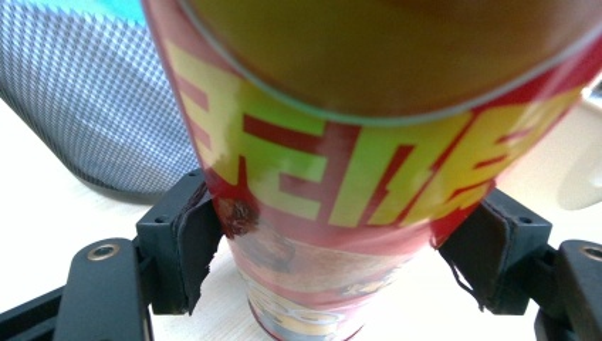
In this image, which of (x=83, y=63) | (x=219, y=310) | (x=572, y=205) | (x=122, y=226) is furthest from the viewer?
(x=572, y=205)

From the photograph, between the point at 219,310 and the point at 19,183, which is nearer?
the point at 219,310

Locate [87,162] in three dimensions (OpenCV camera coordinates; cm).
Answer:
(-14.1, -0.5, 20.2)

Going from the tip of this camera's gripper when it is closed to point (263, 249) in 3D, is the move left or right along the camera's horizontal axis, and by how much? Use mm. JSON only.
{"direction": "left", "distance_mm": 18}

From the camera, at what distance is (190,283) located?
76mm

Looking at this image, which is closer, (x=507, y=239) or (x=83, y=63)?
(x=507, y=239)

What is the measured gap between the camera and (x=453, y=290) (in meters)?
0.212

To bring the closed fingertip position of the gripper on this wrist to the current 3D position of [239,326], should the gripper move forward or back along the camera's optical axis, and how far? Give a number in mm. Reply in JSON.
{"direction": "forward", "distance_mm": 76}

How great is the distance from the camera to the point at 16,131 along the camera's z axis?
0.884ft

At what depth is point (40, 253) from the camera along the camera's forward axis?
207 millimetres

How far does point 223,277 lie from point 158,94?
0.404 feet

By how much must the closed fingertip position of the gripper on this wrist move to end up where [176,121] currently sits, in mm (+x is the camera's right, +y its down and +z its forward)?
(-83, -37, 69)

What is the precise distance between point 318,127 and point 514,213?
62 millimetres

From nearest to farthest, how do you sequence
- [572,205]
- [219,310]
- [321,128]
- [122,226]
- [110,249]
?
[321,128], [110,249], [219,310], [122,226], [572,205]

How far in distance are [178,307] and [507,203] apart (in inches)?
3.41

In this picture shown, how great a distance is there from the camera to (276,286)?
0.084m

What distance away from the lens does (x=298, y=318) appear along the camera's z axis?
0.335ft

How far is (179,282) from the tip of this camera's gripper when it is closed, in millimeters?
59

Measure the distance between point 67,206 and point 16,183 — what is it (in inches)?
1.94

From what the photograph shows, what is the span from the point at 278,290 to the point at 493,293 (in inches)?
2.15

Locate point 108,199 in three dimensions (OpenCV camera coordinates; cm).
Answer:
(-14.9, 2.2, 23.6)

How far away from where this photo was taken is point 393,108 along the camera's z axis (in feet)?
0.123

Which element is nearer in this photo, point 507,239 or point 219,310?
point 507,239

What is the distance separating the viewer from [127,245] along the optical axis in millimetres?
66

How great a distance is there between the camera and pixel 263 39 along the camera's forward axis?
34mm

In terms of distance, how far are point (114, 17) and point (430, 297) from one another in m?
0.241

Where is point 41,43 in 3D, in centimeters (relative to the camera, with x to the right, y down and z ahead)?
(-12.1, -6.0, 14.3)
